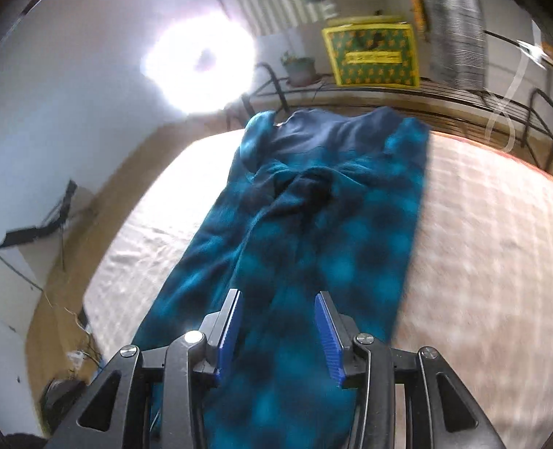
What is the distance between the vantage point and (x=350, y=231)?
10.17 inches

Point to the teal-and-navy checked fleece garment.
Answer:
(322,238)

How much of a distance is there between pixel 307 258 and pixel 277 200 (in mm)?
92

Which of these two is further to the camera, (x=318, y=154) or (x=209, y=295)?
(x=318, y=154)

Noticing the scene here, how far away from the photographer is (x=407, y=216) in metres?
0.246

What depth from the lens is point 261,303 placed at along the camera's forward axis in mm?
239

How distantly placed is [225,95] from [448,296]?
0.787m

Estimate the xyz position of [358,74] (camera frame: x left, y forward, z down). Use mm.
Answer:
(-317, 695, -593)

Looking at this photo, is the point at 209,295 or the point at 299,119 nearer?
the point at 209,295

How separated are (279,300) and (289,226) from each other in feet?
0.314

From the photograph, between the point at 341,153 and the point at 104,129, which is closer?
the point at 341,153

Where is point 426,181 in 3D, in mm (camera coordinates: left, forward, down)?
(-227, 283, -69)

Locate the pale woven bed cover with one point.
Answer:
(486, 238)

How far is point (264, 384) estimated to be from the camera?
187mm

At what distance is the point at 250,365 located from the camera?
0.672ft

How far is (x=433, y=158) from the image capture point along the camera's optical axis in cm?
30.3

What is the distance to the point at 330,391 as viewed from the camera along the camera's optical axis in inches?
6.39

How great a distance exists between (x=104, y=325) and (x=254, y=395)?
1.278ft

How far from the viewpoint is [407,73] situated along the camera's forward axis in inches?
23.02
